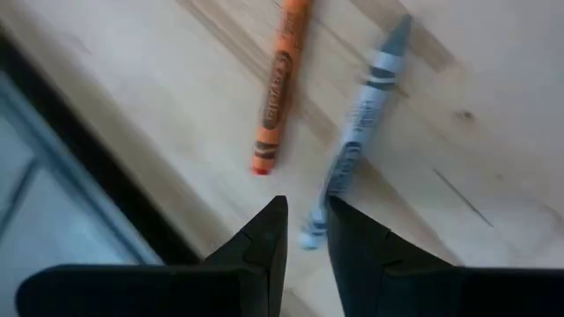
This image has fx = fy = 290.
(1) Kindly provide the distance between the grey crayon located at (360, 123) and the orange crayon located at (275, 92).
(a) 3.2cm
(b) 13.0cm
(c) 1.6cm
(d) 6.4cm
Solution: (a)
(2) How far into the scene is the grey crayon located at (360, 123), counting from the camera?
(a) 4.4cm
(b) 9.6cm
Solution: (b)
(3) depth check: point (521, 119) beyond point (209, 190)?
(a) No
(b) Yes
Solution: (a)
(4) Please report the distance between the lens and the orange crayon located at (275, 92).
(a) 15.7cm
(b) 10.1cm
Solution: (b)
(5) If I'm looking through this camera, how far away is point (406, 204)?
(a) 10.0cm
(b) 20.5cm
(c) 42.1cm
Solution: (a)
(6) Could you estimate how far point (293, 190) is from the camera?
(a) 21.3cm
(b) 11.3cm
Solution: (b)
